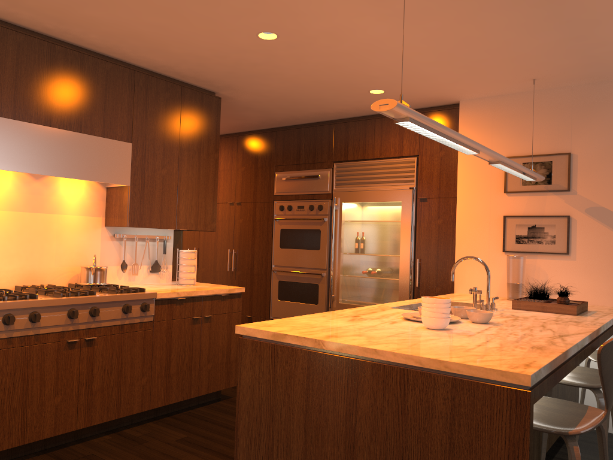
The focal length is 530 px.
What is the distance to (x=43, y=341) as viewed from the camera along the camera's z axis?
10.1ft

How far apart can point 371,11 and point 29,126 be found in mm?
2209

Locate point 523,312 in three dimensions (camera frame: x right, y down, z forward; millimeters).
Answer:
(1365, 518, 3340)

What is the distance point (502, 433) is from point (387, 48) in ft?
8.40

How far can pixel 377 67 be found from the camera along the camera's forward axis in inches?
152

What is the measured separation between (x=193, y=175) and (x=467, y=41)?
236 cm

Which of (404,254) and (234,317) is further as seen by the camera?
(404,254)

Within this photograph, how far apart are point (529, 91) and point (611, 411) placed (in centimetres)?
257

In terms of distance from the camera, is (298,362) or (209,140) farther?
(209,140)

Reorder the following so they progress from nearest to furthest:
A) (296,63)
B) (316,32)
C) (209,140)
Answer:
1. (316,32)
2. (296,63)
3. (209,140)

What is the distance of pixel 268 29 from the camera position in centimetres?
323

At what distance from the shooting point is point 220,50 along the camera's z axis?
3.61m

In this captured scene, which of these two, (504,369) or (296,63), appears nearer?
(504,369)

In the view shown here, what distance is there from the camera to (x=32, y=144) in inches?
132

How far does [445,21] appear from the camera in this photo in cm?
303

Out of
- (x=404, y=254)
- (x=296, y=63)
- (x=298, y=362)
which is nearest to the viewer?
(x=298, y=362)

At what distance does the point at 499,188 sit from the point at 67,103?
3353mm

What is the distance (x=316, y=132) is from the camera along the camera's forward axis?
221 inches

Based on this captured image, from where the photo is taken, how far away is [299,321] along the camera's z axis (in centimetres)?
259

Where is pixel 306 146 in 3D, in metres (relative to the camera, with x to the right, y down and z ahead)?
(0.00, -0.89, 5.68)

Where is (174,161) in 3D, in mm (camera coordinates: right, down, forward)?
(-1061, -551, 4266)

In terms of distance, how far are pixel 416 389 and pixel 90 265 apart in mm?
2959

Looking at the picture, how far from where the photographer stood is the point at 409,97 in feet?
15.1
